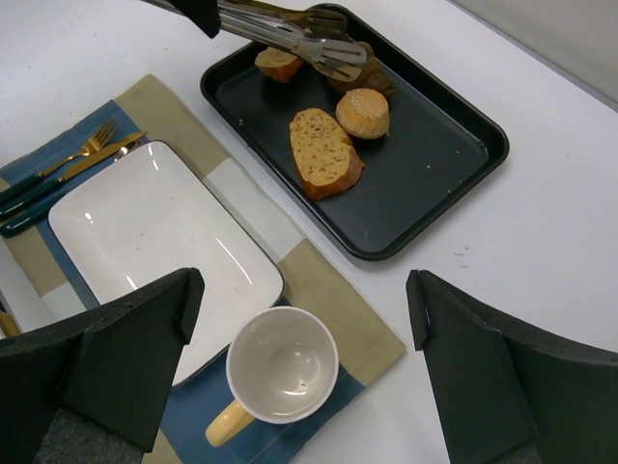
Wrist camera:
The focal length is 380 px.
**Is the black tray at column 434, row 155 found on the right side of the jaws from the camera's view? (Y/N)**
Y

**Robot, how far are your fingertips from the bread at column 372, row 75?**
39.1 cm

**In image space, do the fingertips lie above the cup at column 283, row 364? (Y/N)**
Y

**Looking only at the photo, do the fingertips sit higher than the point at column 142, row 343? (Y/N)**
Y

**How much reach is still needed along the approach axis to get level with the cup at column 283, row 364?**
5.0 cm

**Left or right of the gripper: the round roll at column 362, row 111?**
right

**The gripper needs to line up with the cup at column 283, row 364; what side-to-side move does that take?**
left 2.7 cm

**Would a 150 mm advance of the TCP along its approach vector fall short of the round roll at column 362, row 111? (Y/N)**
Y

